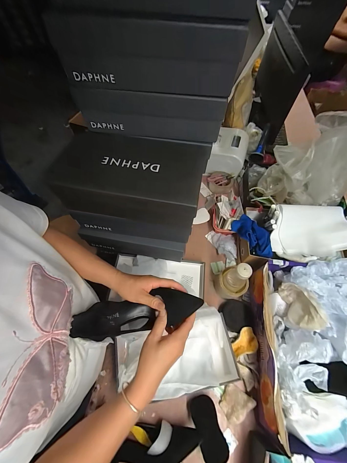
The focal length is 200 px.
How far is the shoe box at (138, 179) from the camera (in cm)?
43.7
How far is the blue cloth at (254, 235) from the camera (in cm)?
63.6
